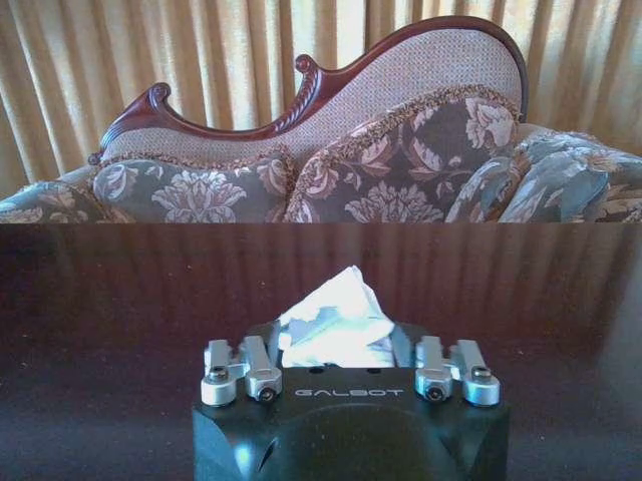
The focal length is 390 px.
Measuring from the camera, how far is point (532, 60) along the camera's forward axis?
6.071ft

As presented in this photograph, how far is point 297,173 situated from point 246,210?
23.2cm

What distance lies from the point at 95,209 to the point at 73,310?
1217 millimetres

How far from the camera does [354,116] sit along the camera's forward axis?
4.627 ft

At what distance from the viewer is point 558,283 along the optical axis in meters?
0.30

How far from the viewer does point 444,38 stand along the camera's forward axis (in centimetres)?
133.9

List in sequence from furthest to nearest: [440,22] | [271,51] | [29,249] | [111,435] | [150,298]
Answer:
[271,51]
[440,22]
[29,249]
[150,298]
[111,435]

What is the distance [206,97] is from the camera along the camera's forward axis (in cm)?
197.9

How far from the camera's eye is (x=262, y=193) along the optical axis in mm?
1348

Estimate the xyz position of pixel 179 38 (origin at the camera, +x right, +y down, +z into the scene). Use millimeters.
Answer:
(-661, -985, 1871)

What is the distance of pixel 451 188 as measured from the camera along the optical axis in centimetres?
123.5

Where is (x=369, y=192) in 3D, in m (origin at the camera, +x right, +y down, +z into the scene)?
(0.170, -0.161, 1.260)

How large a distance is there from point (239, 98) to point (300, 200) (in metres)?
0.94

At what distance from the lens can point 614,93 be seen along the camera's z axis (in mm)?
1896

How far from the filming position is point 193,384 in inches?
8.28

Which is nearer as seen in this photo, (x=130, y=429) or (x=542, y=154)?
(x=130, y=429)

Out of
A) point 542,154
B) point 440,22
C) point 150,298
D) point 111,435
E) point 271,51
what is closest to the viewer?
point 111,435

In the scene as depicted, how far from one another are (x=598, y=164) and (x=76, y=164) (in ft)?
7.75

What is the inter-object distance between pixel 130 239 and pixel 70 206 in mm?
1098

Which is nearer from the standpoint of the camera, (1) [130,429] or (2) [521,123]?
(1) [130,429]

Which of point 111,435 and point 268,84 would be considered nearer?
point 111,435

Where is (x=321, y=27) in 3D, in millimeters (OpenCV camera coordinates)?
(24, -1008, 1819)

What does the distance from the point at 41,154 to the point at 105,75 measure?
0.60m
